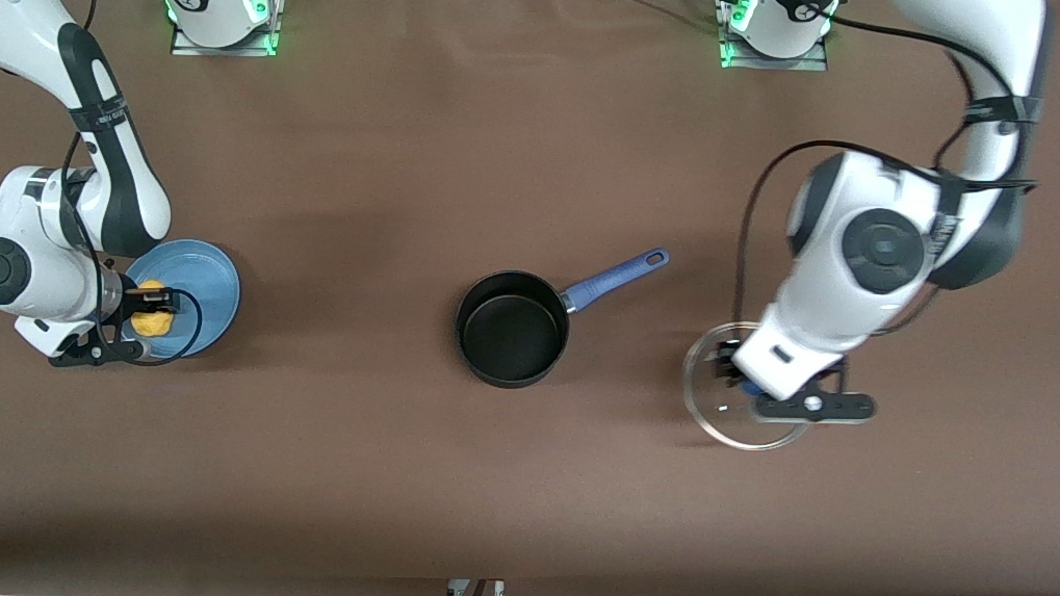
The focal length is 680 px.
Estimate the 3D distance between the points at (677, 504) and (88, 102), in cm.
90.9
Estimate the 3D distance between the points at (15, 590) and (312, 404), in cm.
48.1
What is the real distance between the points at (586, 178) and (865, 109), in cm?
52.4
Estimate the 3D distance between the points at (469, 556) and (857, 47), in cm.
112.9
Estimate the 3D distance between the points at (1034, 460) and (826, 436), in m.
0.314
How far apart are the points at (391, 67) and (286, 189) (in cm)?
30.1
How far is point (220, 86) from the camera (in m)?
1.234
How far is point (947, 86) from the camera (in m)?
1.232
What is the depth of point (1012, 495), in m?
1.007
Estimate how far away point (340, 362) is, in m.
1.069
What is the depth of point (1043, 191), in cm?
117.0
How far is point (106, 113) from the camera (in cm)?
71.3
